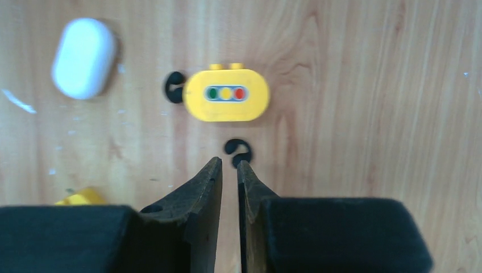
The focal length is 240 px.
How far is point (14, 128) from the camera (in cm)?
23.2
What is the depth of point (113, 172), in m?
0.233
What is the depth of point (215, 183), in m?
0.118
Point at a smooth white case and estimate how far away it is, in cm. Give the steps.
Location: (87, 45)
Opposite edges: (72, 97), (96, 20)
Size in pixels = sqrt((96 - 72)**2 + (97 - 20)**2) = 81 px
True size ~ 6.6 cm
Distance = focal length * true size / size in pixels = 240 * 6.6 / 81 = 19.6 cm
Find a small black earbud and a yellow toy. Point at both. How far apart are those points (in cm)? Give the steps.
Small black earbud: at (176, 79), depth ~ 20.5 cm
Yellow toy: at (225, 93), depth ~ 18.1 cm
Gap across the image ~ 4.5 cm
Depth gap = 20.5 - 18.1 = 2.4 cm
Total distance = sqrt(gap across the image**2 + depth gap**2) = sqrt(4.5**2 + 2.4**2) = 5.1 cm
